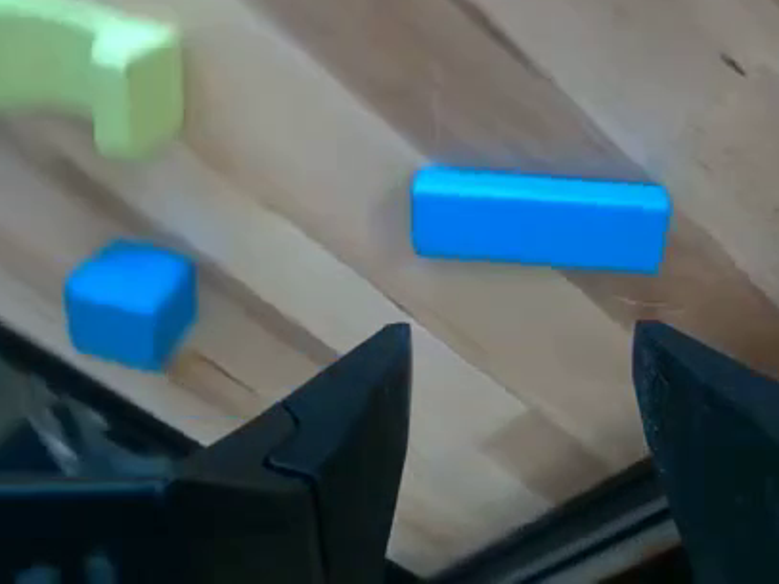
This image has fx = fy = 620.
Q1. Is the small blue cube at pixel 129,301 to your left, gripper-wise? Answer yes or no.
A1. Yes

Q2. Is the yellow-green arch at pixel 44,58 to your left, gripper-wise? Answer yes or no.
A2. Yes

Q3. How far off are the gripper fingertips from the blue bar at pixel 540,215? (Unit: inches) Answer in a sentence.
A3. The distance from the fingertips to the blue bar at pixel 540,215 is 3.2 in.

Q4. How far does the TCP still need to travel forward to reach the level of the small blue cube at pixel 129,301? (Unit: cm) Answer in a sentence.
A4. Only counting the approach direction, the small blue cube at pixel 129,301 is forward of the fingertip plane by 8.8 cm.

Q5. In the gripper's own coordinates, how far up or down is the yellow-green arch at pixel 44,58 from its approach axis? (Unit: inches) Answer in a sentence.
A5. For the arm to point straight at the yellow-green arch at pixel 44,58, its up/down shift in the gripper's own frame is 1.7 in up.

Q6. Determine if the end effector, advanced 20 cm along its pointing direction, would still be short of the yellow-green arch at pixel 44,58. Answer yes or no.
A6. No

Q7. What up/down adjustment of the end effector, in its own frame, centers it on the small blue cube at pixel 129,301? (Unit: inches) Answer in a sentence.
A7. For the arm to point straight at the small blue cube at pixel 129,301, its up/down shift in gripper coordinates is 1.4 in down.

